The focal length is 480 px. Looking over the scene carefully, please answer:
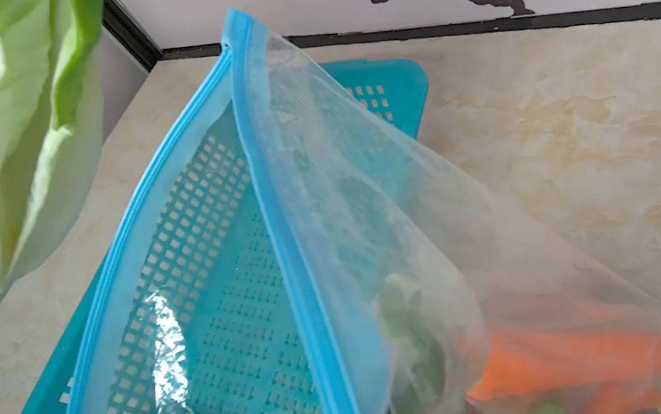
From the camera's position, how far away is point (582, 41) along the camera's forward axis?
0.439 meters

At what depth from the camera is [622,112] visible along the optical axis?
388mm

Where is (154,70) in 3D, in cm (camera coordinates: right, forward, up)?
(-28.9, 79.5, 21.7)

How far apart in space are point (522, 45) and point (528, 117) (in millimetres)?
90

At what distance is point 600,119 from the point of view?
15.56 inches

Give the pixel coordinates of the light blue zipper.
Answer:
[279,226]

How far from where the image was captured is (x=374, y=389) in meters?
0.061

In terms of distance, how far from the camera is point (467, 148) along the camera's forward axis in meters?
0.444

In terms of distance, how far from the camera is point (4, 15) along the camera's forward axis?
0.144m

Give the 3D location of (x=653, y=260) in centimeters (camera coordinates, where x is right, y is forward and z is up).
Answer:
(22.9, 33.0, -3.4)

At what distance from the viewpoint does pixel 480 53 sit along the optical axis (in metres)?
0.491

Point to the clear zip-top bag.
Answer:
(471, 247)

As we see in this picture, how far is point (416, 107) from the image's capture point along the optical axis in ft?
1.181
